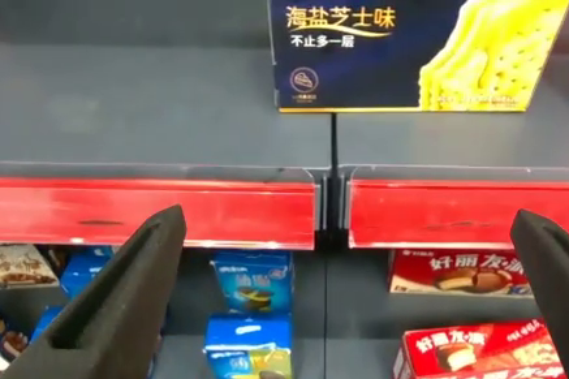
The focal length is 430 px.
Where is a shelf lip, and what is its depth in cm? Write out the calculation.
Position in the image: (60, 210)
Opposite edges: (110, 243), (112, 179)
Apparent size = √((112 - 110)² + (243 - 179)²) = 64 px
True size ≈ 3.8 cm
Distance from the camera = focal length · true size / apparent size = 430 · 3.8 / 64 = 25.5 cm
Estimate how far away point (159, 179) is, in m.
0.239
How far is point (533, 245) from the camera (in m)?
0.112
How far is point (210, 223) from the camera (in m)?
0.242
